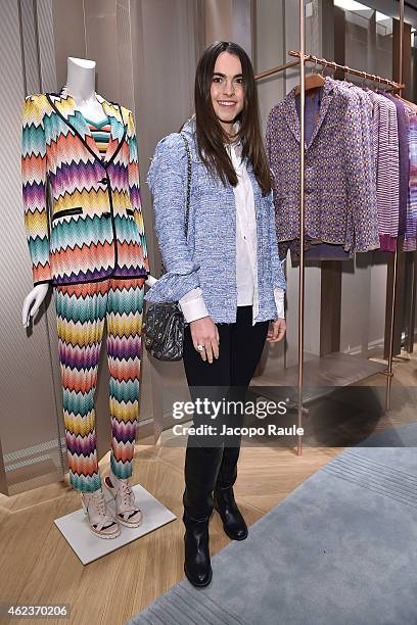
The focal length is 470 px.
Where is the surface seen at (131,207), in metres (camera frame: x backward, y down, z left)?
(-1.67, -0.37, 0.27)

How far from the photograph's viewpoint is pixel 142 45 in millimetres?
2068

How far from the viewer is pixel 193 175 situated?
4.24ft

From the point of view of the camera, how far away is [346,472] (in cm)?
214

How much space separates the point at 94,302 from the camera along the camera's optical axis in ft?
5.13

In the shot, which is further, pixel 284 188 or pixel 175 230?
pixel 284 188

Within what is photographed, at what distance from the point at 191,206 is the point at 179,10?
140 centimetres

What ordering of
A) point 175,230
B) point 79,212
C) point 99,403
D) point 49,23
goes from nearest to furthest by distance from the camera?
point 175,230 → point 79,212 → point 49,23 → point 99,403

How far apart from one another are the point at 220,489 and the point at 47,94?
1.46 m

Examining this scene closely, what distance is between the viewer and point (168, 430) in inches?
100.0

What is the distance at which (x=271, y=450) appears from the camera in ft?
7.82

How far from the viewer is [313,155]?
2297 millimetres

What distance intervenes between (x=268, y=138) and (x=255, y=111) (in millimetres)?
1025

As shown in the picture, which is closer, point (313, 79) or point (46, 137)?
point (46, 137)

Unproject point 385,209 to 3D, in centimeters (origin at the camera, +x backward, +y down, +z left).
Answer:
(-240, -52, -90)

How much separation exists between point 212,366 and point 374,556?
0.90 m

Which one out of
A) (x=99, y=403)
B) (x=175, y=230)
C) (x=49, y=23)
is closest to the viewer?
(x=175, y=230)

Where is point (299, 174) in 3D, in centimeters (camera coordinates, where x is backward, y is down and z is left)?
(-211, -62, -41)

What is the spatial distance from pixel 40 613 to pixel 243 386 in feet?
2.93

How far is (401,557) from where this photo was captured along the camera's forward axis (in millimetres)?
1585

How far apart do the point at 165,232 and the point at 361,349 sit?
2.86 meters

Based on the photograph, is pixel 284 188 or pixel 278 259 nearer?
pixel 278 259

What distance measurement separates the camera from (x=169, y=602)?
140 cm
